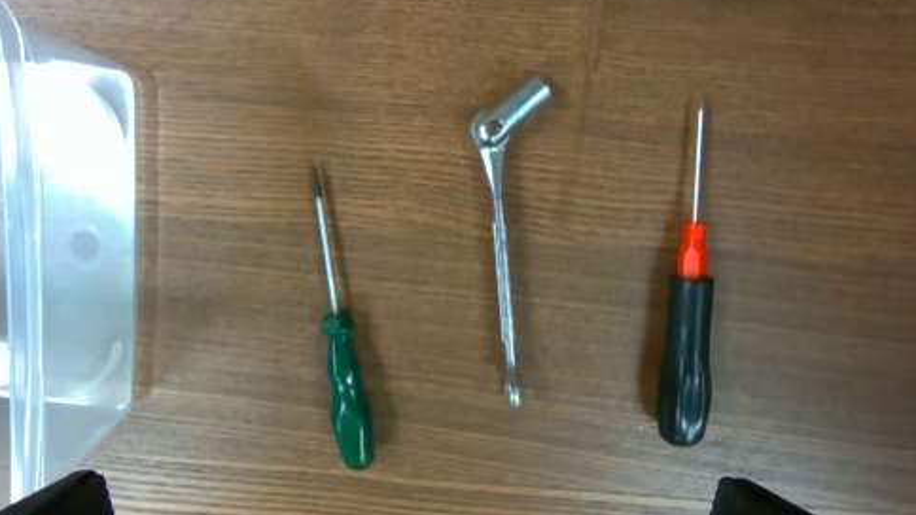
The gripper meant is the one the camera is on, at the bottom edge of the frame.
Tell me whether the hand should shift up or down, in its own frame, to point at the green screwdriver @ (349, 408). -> down
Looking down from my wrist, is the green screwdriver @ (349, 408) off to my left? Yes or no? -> yes
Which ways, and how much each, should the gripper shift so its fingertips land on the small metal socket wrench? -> 34 mm right, then 24 mm up, then 190 mm forward
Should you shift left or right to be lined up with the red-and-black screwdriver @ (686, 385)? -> right
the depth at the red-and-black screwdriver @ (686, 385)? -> 264 mm
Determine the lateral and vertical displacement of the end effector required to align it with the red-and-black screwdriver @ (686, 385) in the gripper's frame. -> 117 mm right, then 80 mm down
